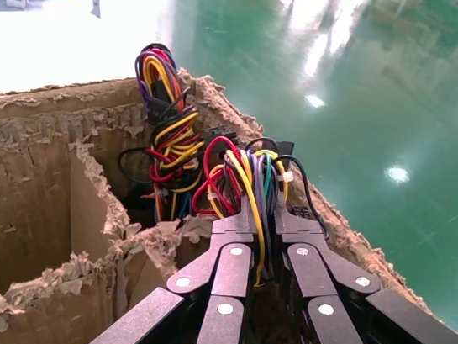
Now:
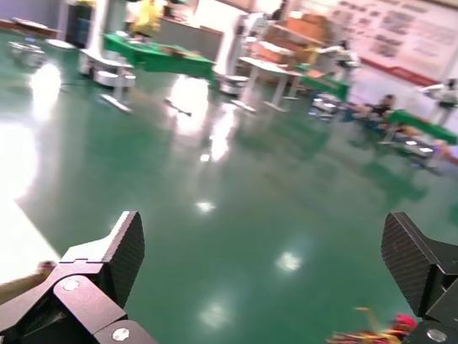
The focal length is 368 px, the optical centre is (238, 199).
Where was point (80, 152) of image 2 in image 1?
[192, 24]
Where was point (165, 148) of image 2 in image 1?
[282, 26]
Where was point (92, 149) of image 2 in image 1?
[205, 21]
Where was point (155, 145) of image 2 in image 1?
[274, 20]
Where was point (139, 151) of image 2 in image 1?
[256, 26]
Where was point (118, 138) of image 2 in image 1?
[233, 10]
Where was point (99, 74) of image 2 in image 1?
out of view
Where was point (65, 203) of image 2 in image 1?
hidden
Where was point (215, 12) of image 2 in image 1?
out of view
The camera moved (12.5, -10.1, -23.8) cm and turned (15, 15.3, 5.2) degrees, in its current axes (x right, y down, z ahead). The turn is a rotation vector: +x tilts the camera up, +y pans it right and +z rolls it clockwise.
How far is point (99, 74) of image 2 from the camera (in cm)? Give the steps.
Match in image 1: out of view, so can't triangulate
Estimated depth ≈ 399.1 cm
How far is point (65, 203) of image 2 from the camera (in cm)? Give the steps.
Match in image 1: hidden, so can't triangulate
Estimated depth ≈ 202.0 cm
